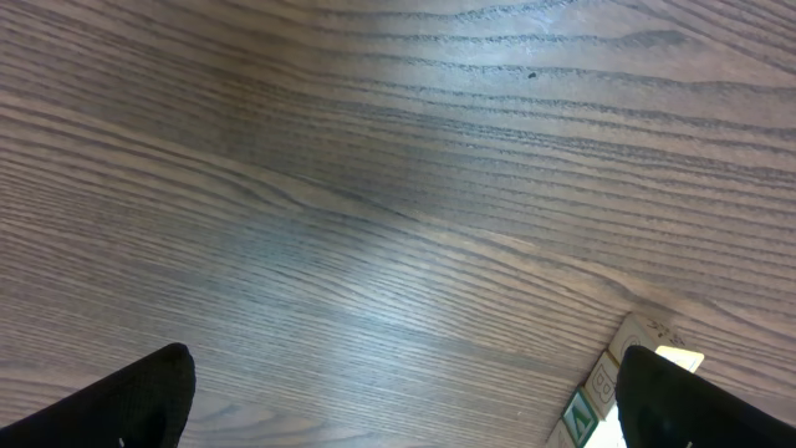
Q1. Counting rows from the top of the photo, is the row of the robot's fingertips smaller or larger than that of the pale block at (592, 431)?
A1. The row number is smaller for the robot's fingertips.

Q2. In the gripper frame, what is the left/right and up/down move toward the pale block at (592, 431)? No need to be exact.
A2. Slide 12 cm to the right and 15 cm down.

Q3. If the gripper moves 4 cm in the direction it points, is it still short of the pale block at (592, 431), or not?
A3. yes

